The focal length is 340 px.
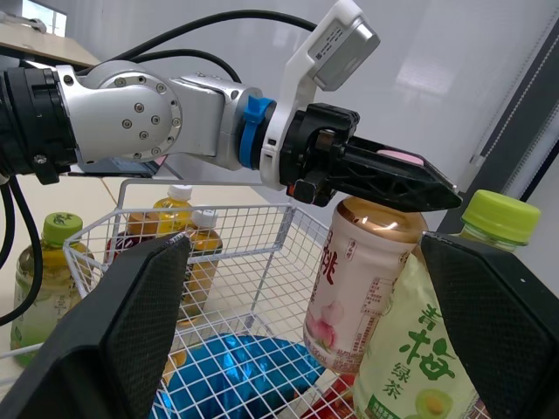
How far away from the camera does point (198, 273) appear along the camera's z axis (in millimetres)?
411

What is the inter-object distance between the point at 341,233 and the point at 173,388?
17.0 centimetres

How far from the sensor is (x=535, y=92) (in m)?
0.594

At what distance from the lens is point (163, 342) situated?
78 millimetres

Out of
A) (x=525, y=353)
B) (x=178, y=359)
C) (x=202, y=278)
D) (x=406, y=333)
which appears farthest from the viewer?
(x=202, y=278)

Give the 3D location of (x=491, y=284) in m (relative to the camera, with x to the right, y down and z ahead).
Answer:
(0.044, 0.016, 0.070)

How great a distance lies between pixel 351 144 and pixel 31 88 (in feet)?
0.616

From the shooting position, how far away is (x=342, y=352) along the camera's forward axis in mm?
227

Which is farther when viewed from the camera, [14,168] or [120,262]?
[14,168]

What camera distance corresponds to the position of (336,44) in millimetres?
188

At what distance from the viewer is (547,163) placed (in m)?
0.598

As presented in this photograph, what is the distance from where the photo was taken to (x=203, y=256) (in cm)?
38.8

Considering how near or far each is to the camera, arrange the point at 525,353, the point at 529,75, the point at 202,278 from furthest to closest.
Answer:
the point at 529,75
the point at 202,278
the point at 525,353

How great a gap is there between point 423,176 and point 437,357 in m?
0.094

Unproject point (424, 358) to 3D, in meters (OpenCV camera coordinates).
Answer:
(0.072, 0.074, 0.167)

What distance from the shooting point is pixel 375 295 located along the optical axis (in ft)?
0.675

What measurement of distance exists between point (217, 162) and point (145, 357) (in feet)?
0.650

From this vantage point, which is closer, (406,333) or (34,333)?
(406,333)

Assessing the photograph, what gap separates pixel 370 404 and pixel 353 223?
0.106 meters

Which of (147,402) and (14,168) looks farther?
(14,168)

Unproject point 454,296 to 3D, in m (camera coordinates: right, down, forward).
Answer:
(0.044, 0.022, 0.085)

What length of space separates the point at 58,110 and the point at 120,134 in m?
0.035

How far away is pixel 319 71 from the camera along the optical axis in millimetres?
202
